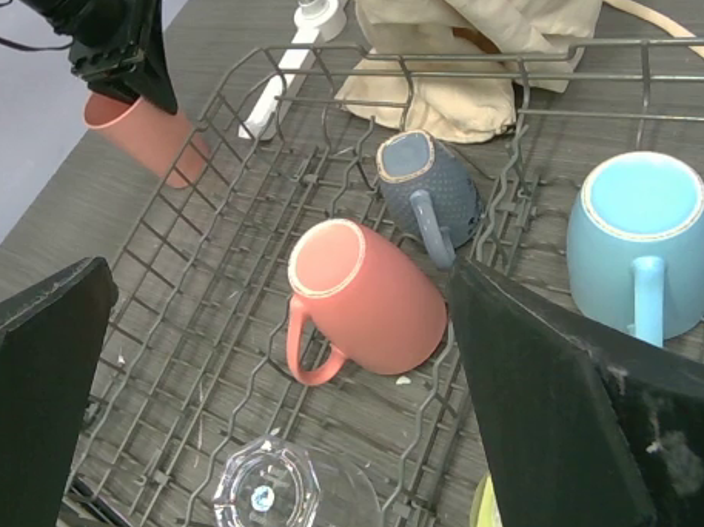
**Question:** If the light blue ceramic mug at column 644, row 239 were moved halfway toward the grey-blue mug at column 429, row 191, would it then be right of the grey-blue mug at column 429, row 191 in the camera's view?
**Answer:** yes

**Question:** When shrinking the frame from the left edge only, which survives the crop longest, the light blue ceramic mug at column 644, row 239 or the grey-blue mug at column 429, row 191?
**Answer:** the light blue ceramic mug

